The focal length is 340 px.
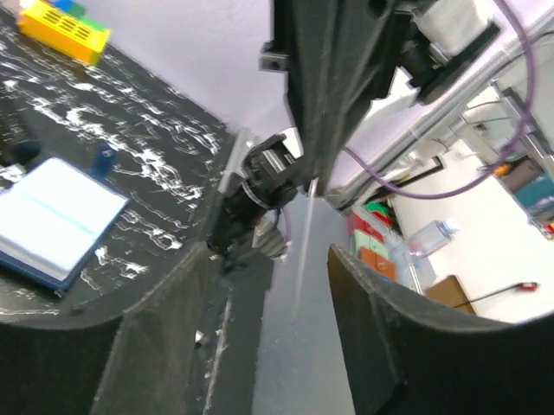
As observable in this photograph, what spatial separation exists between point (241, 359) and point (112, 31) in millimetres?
645

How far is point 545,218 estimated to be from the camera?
2.309m

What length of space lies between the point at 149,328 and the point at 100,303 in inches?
0.53

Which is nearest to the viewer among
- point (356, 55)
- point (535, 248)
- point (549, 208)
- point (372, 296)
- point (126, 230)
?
point (372, 296)

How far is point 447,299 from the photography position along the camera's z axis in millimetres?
2368

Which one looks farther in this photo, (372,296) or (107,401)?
(372,296)

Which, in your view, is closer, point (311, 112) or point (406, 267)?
point (311, 112)

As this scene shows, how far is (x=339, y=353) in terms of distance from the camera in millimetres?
512

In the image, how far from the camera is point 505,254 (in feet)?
7.509

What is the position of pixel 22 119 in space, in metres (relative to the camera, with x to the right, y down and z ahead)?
(-0.278, -0.102, 0.376)

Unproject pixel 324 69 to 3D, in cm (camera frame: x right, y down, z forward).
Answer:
(2.3, -6.0, 14.3)

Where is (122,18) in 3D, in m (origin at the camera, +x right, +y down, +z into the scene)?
(-0.283, -0.366, 0.640)

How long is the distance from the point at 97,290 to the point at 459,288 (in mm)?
2554

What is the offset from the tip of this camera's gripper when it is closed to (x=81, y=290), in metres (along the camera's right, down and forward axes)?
(-0.185, 0.062, 0.183)

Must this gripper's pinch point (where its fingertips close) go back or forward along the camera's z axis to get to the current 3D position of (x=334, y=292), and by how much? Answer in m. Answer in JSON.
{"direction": "back", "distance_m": 0.019}

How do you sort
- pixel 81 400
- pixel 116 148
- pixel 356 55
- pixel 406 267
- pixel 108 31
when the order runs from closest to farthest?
pixel 81 400
pixel 356 55
pixel 116 148
pixel 108 31
pixel 406 267

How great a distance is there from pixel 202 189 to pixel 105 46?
1.157 ft

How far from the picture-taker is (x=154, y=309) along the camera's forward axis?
81 millimetres

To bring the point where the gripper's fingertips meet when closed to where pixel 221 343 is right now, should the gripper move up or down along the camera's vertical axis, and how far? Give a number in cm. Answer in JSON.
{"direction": "down", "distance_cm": 13.7}

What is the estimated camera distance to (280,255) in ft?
1.872

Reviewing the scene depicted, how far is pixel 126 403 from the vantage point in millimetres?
71

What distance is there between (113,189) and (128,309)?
40.1cm

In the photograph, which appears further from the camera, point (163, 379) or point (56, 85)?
point (56, 85)

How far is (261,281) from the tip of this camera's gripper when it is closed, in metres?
0.363

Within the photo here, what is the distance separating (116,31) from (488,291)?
252.5 cm

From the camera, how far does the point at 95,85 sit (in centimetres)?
54.4

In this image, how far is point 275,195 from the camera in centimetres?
48.5
